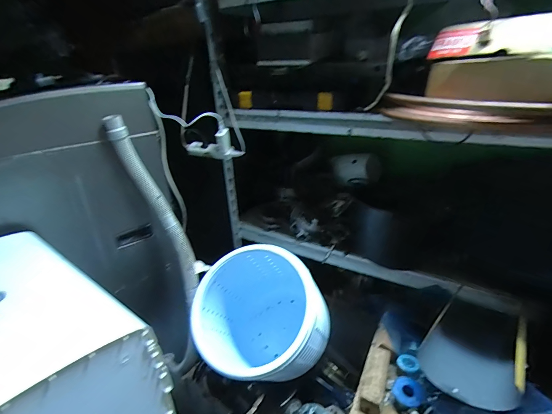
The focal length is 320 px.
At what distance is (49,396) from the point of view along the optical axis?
33.3 cm

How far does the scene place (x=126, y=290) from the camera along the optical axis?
844 mm

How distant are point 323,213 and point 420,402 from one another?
0.52 metres

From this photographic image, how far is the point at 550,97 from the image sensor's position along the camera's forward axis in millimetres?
462

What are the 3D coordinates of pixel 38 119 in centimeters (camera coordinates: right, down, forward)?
(-43.7, -16.1, 58.4)

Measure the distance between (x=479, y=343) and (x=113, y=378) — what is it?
63.5cm

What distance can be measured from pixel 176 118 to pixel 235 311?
56.6cm

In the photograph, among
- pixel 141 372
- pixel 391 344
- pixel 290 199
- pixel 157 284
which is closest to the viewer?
pixel 141 372

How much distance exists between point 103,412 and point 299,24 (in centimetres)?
82.3

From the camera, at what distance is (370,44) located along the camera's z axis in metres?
0.83

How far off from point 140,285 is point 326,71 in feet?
2.44

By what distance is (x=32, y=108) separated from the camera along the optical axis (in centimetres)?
55.8

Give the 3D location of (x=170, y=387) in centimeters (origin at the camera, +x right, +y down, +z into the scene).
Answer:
(-15.8, 26.9, 47.4)

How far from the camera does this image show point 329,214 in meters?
0.95

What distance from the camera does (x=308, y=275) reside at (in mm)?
740

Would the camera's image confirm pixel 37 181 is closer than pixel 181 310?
Yes

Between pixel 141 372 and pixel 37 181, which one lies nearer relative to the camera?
pixel 141 372

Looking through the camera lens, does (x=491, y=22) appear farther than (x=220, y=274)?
No

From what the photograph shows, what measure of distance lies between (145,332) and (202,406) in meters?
0.43

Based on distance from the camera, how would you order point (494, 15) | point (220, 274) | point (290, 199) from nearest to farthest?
point (494, 15), point (220, 274), point (290, 199)

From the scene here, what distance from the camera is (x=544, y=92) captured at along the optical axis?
464 millimetres

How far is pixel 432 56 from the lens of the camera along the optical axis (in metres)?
0.58

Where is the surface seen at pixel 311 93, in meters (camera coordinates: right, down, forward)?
(0.090, -0.292, 0.817)
